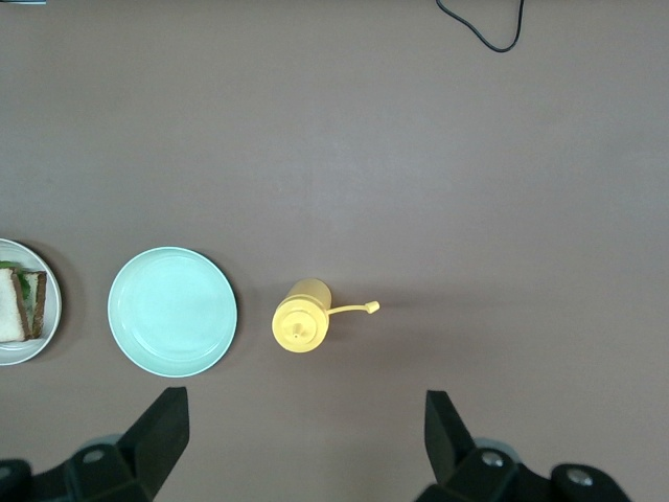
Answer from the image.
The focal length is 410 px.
When you look at this photo, can you tell me which of the two, the mint-green plate or the yellow squeeze bottle, is positioned farther away from the camera that took it? -> mint-green plate
Would the mint-green plate make it through a 0.08m-wide passage? Answer yes or no. -> No
what's the real distance the yellow squeeze bottle at column 300, row 321 to the mint-green plate at column 170, row 307
Answer in m. Digits only. -> 0.282
